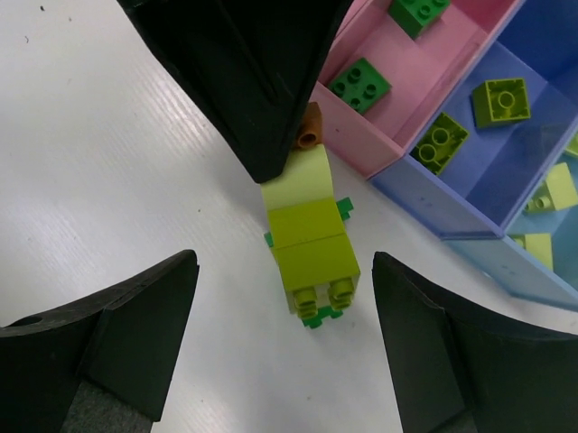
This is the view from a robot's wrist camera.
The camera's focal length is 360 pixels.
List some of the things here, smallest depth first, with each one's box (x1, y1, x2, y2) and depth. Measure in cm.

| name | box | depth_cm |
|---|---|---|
| olive green toy block | [273, 234, 359, 292] | 14.3 |
| pale yellow toy block | [267, 198, 346, 249] | 15.3 |
| pale yellow toy block | [261, 144, 334, 211] | 15.4 |
| green toy block | [303, 306, 343, 329] | 24.6 |
| pale yellow toy block | [510, 233, 554, 271] | 24.6 |
| green toy block | [525, 162, 578, 213] | 25.1 |
| green toy block | [411, 113, 469, 175] | 26.0 |
| green toy block | [329, 58, 391, 114] | 26.0 |
| green toy block | [471, 78, 531, 128] | 26.3 |
| pink plastic bin | [311, 0, 523, 179] | 28.4 |

